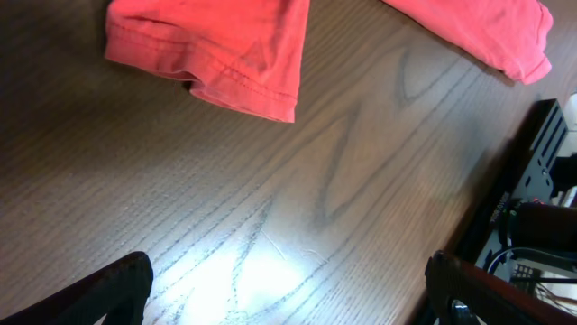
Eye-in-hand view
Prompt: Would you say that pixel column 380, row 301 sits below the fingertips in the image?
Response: yes

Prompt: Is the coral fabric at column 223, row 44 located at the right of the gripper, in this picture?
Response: no

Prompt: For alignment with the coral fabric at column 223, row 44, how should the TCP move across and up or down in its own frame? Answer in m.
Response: left 0.042 m, up 0.058 m

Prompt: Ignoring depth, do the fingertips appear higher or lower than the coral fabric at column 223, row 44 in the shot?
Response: lower

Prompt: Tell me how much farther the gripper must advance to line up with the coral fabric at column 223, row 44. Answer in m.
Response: 0.129 m

